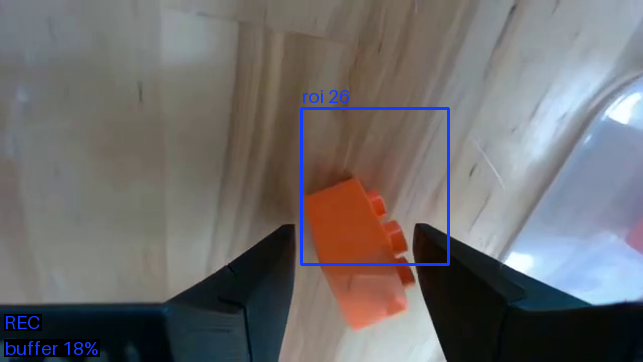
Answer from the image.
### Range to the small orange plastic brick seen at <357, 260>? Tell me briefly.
Somewhere near 9 cm.

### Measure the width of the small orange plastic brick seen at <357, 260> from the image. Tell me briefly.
Around 2 cm, I'd say.

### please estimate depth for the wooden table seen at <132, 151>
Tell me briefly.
Close to 9 cm.

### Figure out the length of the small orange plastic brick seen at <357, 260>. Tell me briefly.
4 cm or so.

